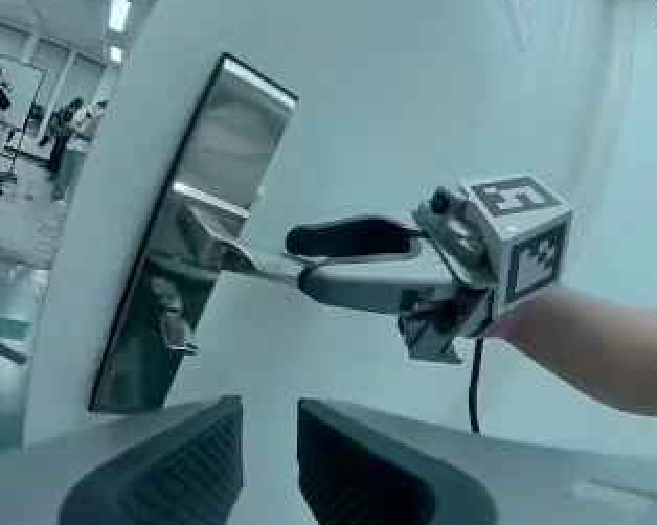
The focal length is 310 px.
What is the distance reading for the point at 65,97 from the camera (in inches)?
111.57

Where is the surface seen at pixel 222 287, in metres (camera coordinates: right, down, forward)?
(-0.090, 0.022, 0.260)

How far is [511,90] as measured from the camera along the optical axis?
0.397 metres

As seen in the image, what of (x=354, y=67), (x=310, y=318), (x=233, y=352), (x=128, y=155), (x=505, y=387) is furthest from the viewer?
(x=505, y=387)

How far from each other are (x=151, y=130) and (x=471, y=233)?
0.774 ft

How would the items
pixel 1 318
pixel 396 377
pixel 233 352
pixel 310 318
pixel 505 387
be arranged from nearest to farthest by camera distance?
pixel 233 352 → pixel 310 318 → pixel 396 377 → pixel 505 387 → pixel 1 318

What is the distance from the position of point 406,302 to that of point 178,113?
0.660 feet

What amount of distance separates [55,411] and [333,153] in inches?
13.75

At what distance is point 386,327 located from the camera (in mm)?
416

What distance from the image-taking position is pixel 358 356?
40.9 centimetres

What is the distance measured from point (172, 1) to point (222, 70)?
0.060m

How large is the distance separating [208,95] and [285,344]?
0.816ft

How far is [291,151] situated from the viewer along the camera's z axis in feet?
0.822

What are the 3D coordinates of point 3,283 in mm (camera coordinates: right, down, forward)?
(-1697, 134, 1136)

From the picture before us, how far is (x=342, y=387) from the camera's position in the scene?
41.9cm

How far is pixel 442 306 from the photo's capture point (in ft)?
0.793

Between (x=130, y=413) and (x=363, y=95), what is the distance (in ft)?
1.205

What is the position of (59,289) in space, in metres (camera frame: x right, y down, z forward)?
(-0.195, 0.022, 0.180)

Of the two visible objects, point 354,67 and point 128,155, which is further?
point 354,67

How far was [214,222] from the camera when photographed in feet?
0.712

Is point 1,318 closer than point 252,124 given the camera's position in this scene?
No

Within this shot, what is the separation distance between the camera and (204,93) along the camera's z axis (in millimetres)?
189

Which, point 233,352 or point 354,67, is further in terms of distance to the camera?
point 233,352
